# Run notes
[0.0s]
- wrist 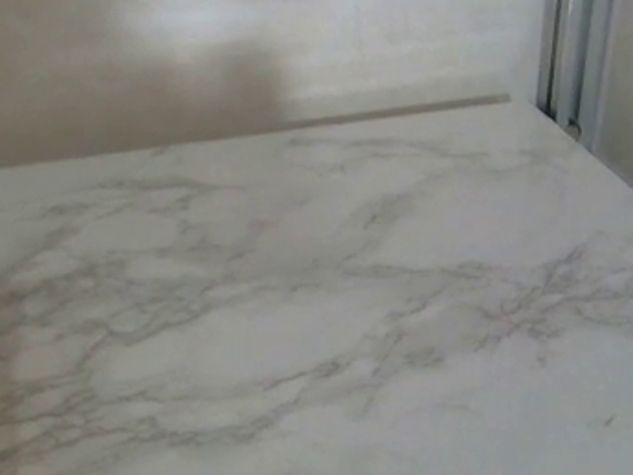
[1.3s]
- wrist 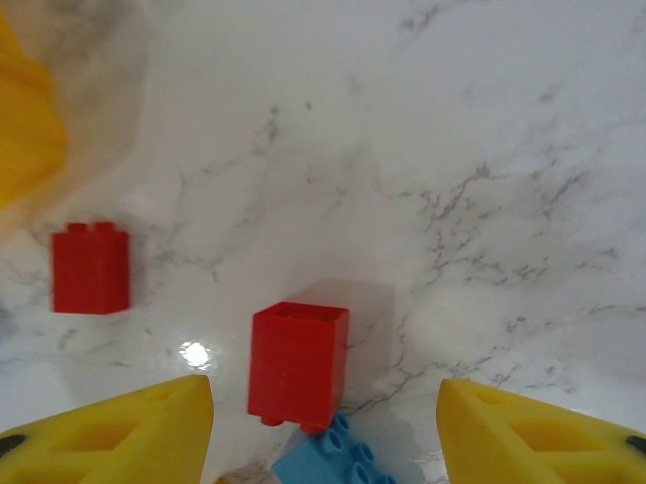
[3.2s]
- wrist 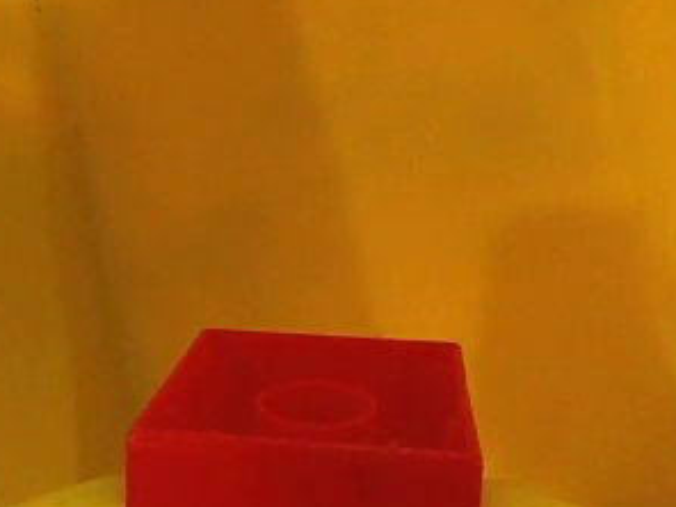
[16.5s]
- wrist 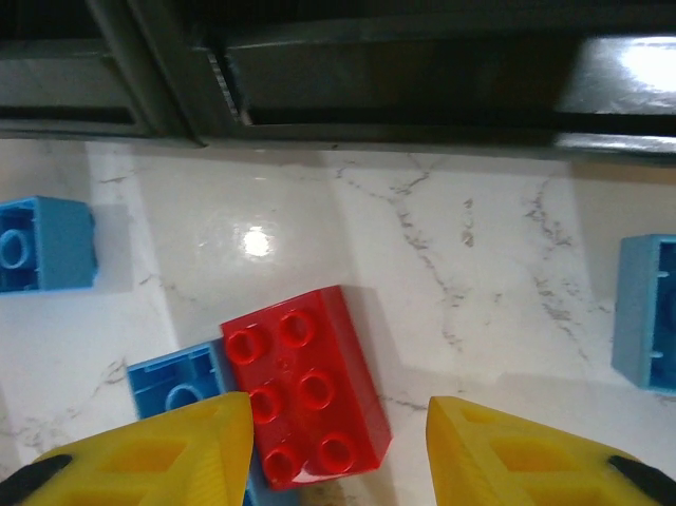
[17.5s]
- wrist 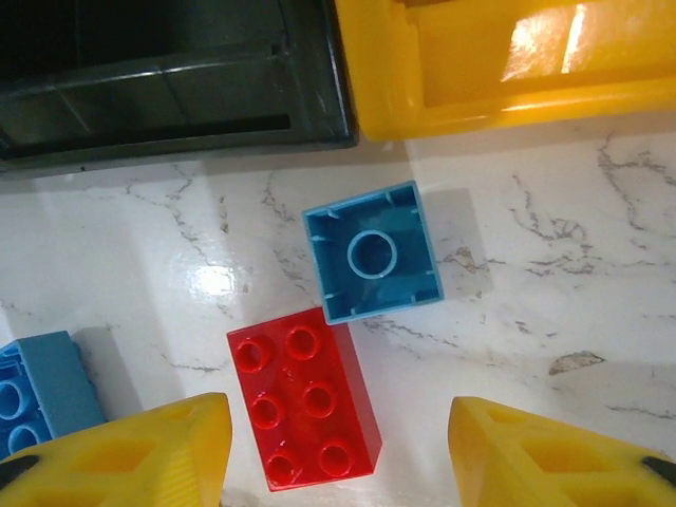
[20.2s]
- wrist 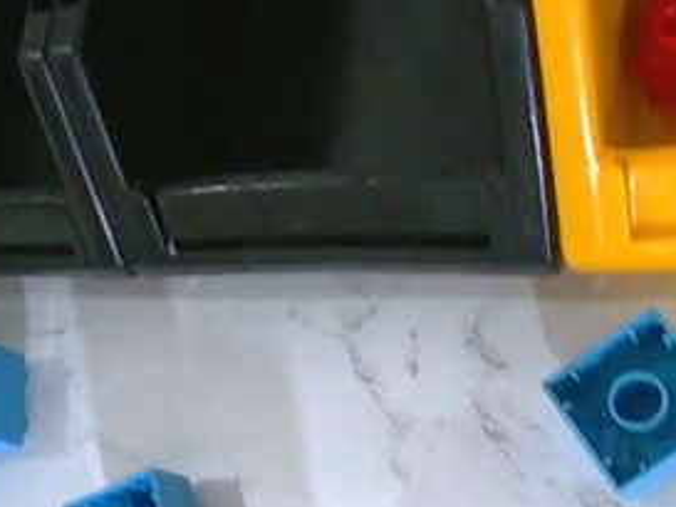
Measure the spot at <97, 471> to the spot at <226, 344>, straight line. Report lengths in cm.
Around 5.7 cm

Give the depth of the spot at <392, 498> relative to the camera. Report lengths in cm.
Around 25.5 cm

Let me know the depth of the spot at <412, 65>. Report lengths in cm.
Around 29.6 cm

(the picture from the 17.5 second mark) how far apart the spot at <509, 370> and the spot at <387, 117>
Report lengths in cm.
Around 8.1 cm

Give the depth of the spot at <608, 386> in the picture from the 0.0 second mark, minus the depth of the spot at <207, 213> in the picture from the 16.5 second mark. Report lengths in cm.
12.3 cm

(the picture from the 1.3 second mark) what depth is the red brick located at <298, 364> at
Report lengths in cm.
Around 14.3 cm

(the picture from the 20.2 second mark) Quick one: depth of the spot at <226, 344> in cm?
Around 29.1 cm

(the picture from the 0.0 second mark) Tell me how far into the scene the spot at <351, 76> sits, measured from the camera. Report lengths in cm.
Around 50.4 cm

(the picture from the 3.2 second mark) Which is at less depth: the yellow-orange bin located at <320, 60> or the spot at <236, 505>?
The spot at <236, 505>

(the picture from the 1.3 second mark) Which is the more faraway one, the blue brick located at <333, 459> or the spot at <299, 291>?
The spot at <299, 291>

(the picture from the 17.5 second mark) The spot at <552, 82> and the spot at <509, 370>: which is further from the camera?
The spot at <509, 370>

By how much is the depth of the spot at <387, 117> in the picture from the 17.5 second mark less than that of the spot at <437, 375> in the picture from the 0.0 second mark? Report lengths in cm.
17.9 cm

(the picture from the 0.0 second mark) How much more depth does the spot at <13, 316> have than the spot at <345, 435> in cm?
Around 7.5 cm

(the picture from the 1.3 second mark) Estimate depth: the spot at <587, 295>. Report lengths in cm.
Around 15.0 cm

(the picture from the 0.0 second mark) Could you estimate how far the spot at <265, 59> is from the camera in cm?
Around 48.4 cm

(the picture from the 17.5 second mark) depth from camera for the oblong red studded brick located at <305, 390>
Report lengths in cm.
Around 11.4 cm

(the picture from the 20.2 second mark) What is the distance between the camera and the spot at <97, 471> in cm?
Around 29.4 cm

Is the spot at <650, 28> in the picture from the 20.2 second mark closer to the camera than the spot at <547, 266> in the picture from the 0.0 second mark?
Yes

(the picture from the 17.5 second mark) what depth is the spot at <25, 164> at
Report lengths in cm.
Around 12.7 cm

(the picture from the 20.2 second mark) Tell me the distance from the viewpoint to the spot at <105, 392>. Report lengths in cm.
Around 30.3 cm

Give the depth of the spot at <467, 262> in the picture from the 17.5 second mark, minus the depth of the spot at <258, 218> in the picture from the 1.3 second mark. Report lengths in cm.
-5.5 cm

